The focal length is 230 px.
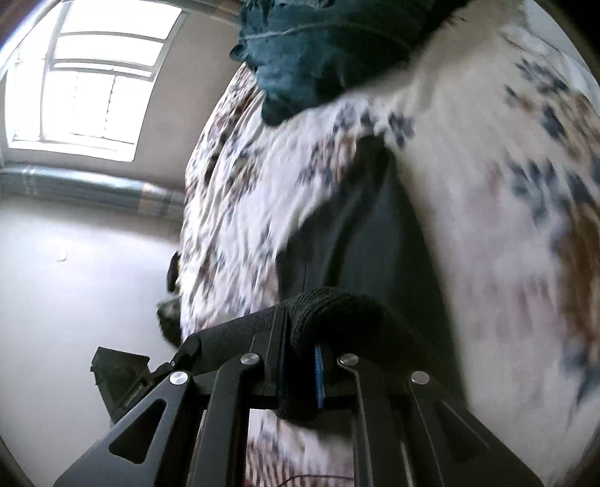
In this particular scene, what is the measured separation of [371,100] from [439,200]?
0.23 m

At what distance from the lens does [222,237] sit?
757 millimetres

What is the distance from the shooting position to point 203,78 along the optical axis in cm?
131.6

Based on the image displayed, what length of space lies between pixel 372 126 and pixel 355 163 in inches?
3.07

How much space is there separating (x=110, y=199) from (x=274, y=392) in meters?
2.65

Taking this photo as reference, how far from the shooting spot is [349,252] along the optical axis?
13.15 inches

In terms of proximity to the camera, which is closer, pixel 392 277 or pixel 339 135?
pixel 392 277

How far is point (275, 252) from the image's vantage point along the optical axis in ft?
1.66

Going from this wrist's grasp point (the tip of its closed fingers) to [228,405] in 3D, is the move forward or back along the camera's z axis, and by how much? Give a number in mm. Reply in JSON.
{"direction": "back", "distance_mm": 75}

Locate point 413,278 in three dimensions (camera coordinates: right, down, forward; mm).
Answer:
(141, 28, 255)

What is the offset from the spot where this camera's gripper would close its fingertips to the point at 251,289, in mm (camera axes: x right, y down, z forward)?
(-117, 47, 435)

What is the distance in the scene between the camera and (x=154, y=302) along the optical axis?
80.07 inches

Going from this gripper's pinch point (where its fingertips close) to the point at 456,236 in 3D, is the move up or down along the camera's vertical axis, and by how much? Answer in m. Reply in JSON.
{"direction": "up", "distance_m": 0.059}

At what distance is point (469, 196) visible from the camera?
0.21m

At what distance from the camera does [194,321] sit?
88.9 centimetres

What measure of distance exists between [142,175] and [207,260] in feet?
5.92

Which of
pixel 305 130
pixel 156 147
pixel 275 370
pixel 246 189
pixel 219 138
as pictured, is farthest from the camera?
pixel 156 147

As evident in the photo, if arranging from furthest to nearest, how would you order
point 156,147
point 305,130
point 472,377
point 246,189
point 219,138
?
point 156,147 > point 219,138 > point 246,189 > point 305,130 > point 472,377

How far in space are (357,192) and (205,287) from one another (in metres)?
0.68

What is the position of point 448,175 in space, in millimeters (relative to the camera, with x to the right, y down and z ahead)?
(193, -103, 237)

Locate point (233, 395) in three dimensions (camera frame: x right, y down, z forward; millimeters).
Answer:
(-19, 42, 58)

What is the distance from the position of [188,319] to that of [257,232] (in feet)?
2.29

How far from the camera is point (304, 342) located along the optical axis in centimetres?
9.3

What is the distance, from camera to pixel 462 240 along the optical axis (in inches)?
8.81

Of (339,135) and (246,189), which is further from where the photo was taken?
(246,189)

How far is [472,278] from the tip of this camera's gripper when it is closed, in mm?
217
